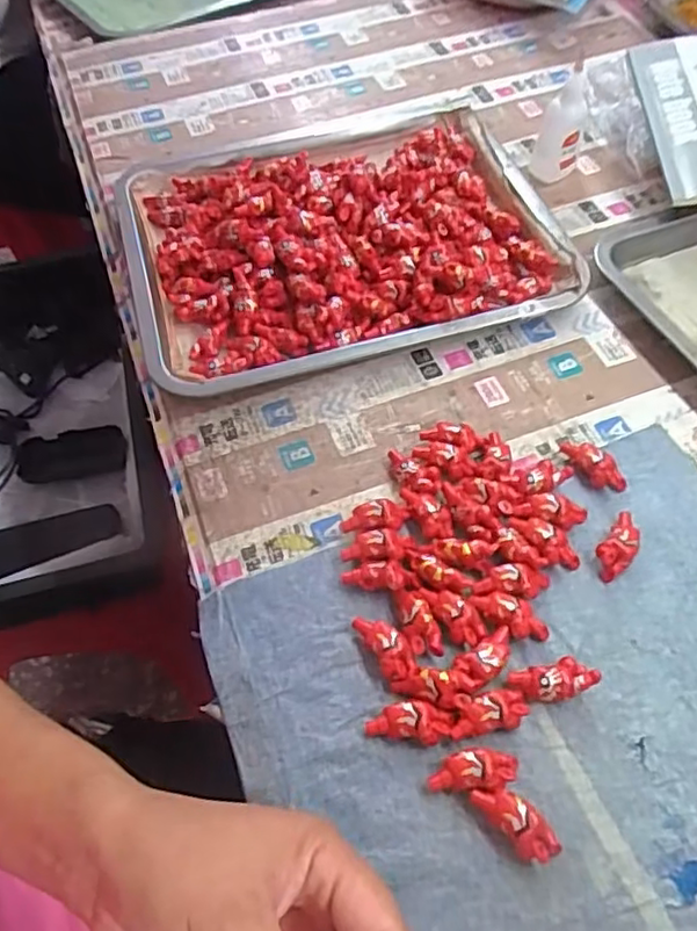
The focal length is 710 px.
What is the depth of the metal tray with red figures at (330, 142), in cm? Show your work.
Edges: (141, 358), (582, 255)
Actual size ≈ 34.9 cm
Apparent size = √((582 − 141)² + (358 − 255)²) = 453 px
Depth = focal length × actual size / apparent size = 710 × 34.9 / 453 = 54.7 cm
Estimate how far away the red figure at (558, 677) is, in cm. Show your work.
Edges: (516, 692), (597, 669)
Actual size ≈ 4.1 cm
Apparent size = √((597 − 516)² + (692 − 669)²) = 84 px
Depth = focal length × actual size / apparent size = 710 × 4.1 / 84 = 34.7 cm
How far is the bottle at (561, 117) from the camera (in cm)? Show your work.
Edges: (581, 63), (546, 184)
Actual size ≈ 10.1 cm
Apparent size = √((581 − 546)² + (184 − 63)²) = 126 px
Depth = focal length × actual size / apparent size = 710 × 10.1 / 126 = 56.9 cm
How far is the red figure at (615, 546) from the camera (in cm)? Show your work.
Edges: (635, 525), (599, 577)
Actual size ≈ 3.5 cm
Apparent size = √((635 − 599)² + (577 − 525)²) = 63 px
Depth = focal length × actual size / apparent size = 710 × 3.5 / 63 = 39.4 cm
